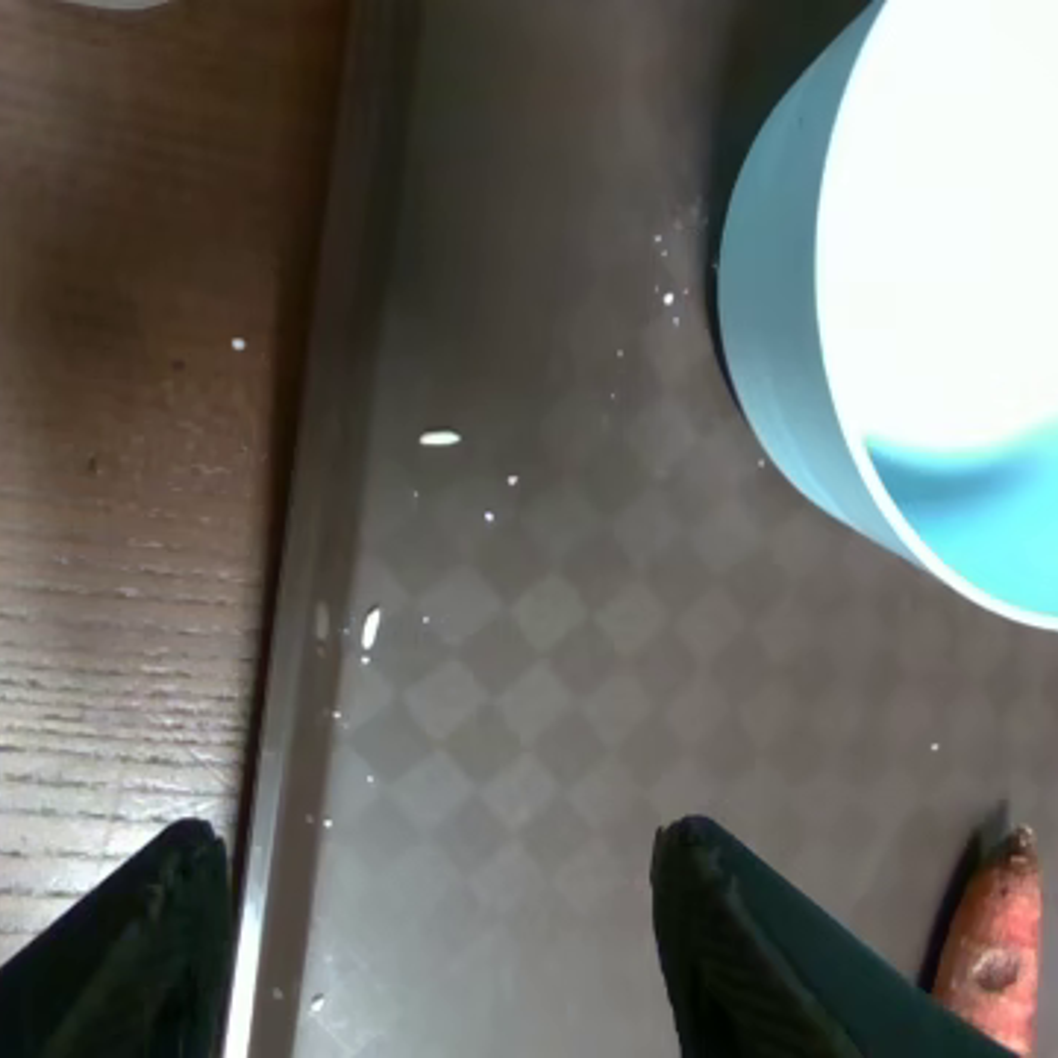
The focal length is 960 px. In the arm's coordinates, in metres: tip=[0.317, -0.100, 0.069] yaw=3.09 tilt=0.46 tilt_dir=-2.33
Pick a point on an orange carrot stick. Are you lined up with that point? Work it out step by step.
Orange carrot stick: pixel (985, 980)
Spot straight below the gripper: (294, 677)
Gap right in the image ≈ 0.146 m
Gap up in the image ≈ -0.074 m
Image right, in the arm's axes = (cos(yaw), sin(yaw)) = (cos(3.09), sin(3.09)) = (-0.999, 0.052)
Image up, in the arm's axes = (-sin(yaw), cos(yaw)) = (-0.052, -0.999)
Move = gap right * image right + gap up * image up = 0.146 * (-0.999, 0.052) + (-0.074) * (-0.052, -0.999) = (-0.142, 0.082) m
Target = tip + move = (0.317, -0.100) + (-0.142, 0.082) = (0.175, -0.018) m
Distance to move = sqrt((-0.142)^2 + 0.082^2) = 0.164 m
Lined up (within 0.02 m)? 0.164 >= 0.02, so no
